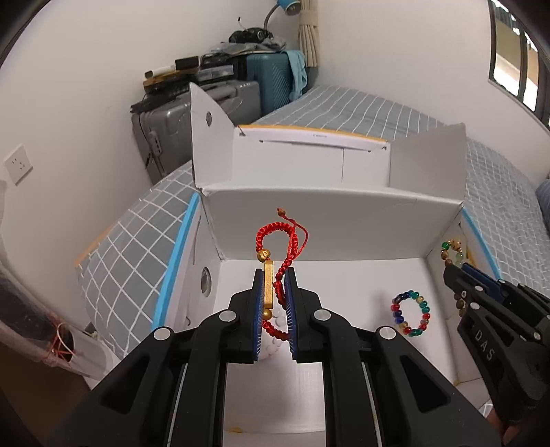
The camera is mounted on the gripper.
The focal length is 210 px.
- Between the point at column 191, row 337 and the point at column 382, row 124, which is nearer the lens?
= point at column 191, row 337
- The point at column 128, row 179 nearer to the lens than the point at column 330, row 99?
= Yep
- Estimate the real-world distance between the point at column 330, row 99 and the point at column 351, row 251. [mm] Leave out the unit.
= 882
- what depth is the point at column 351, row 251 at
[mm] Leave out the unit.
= 268
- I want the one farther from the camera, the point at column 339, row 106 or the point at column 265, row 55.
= point at column 339, row 106
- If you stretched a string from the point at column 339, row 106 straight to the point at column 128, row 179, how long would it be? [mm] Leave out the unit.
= 940
